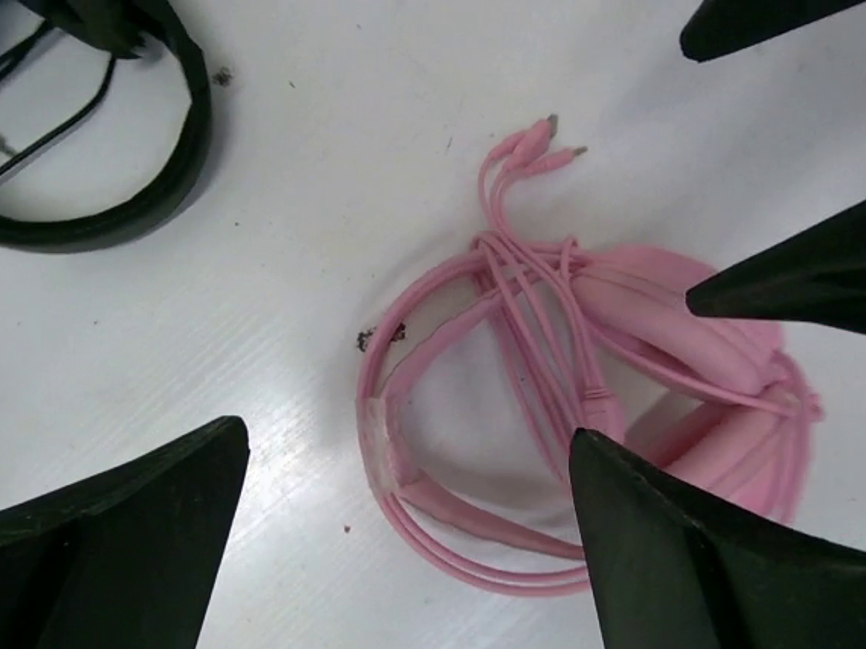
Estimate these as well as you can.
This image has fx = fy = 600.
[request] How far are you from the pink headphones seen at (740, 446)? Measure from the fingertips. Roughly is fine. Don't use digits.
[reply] One hundred seventy-five millimetres.
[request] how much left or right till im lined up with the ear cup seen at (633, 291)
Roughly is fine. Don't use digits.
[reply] Right: ninety-five millimetres.
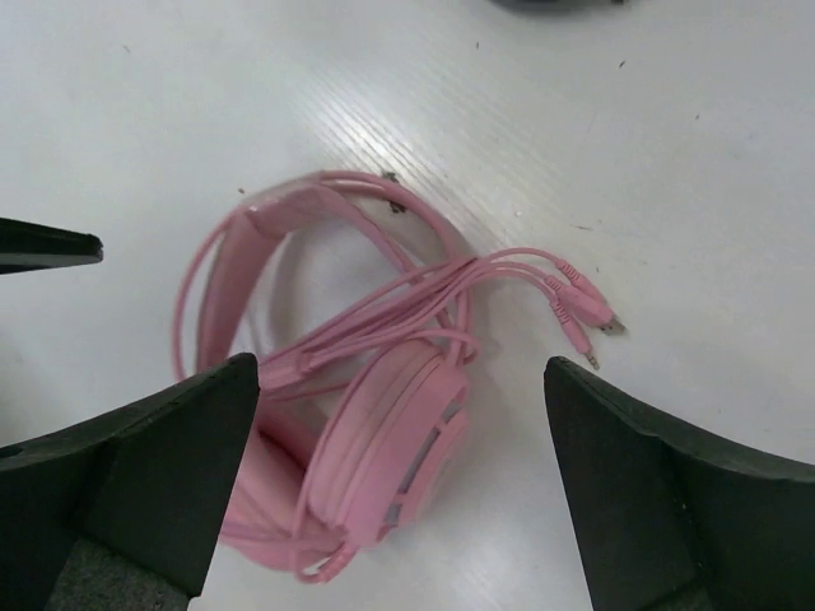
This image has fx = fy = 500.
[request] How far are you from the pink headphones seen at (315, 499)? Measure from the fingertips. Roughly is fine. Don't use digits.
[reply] One hundred nine millimetres.
